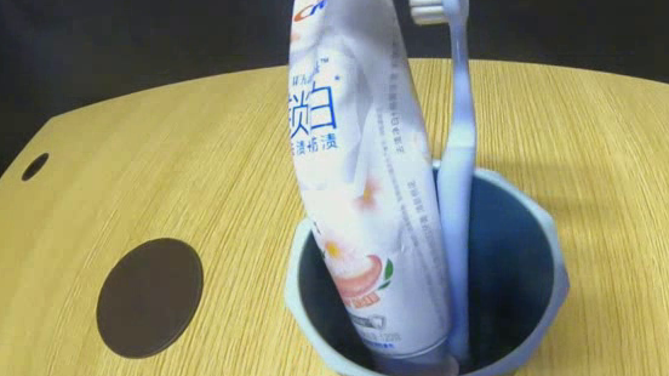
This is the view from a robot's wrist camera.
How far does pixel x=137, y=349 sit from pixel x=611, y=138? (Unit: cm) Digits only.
39.5
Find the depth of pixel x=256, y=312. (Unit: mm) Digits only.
225
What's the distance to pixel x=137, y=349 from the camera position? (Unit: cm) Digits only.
22.7
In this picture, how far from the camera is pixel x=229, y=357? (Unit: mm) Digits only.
206
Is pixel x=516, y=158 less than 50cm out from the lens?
yep
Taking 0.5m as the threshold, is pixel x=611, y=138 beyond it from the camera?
nope
